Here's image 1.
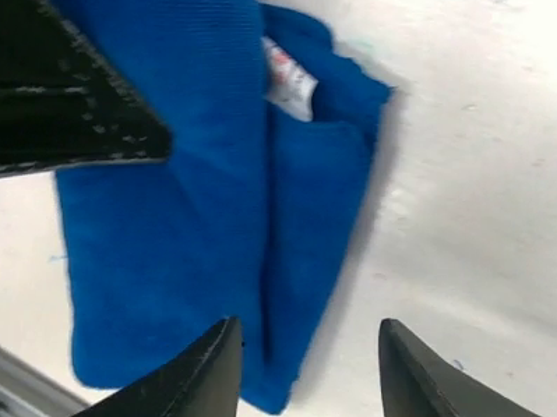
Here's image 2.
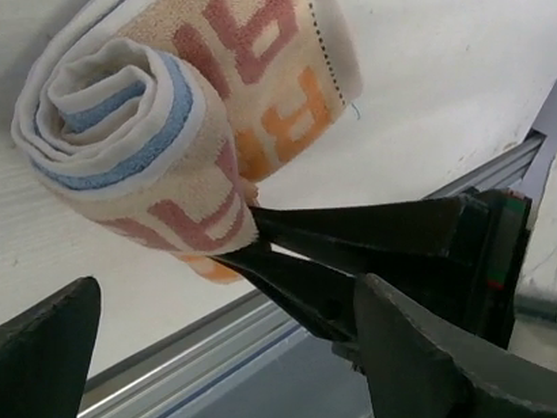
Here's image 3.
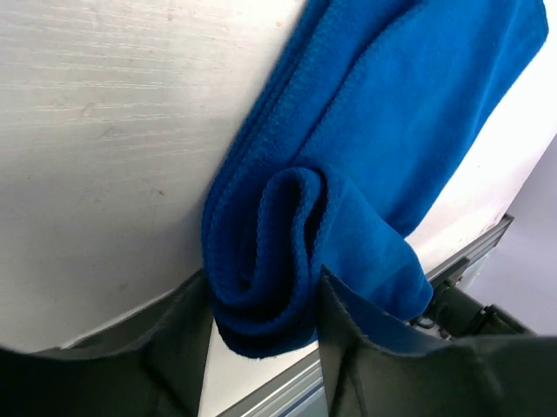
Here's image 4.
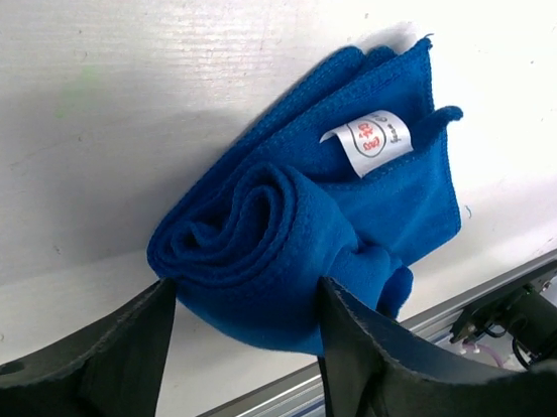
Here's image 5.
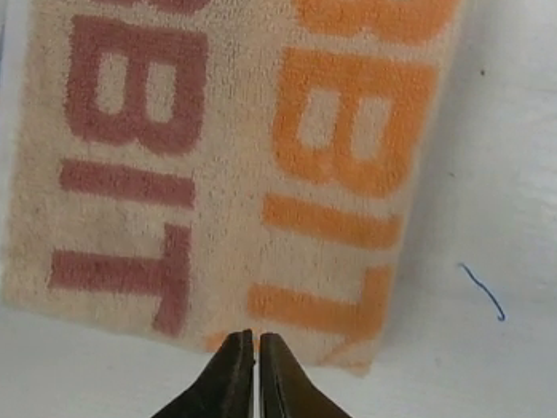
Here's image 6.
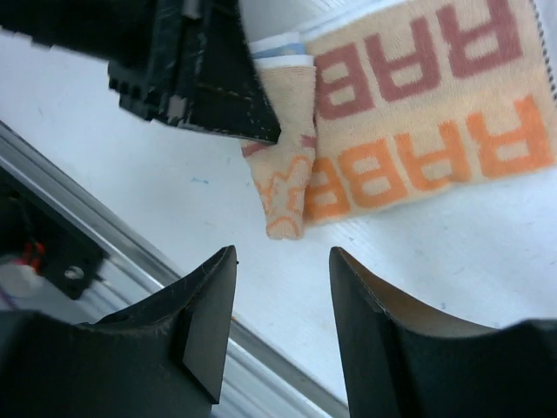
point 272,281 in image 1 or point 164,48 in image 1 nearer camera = point 164,48 in image 1
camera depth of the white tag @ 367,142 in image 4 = 0.15m
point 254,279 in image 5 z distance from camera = 0.19m
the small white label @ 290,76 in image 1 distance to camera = 0.20m
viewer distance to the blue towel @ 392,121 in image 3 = 0.16m
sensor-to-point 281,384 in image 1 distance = 0.23m
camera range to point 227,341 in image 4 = 0.23m
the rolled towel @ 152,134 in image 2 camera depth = 0.15m
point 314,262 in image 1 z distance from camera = 0.21m
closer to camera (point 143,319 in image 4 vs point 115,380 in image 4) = point 115,380 in image 4
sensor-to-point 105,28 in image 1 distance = 0.17m
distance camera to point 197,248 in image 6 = 0.30m
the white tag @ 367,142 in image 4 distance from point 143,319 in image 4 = 0.10m
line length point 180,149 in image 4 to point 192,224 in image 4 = 0.03m
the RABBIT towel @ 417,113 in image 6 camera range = 0.21m
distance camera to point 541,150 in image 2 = 0.77m
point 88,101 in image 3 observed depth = 0.09m
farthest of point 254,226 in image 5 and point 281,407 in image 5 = point 254,226 in image 5
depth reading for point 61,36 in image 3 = 0.08m
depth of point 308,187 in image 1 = 0.20m
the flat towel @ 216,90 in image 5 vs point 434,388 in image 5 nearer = the flat towel @ 216,90 in image 5
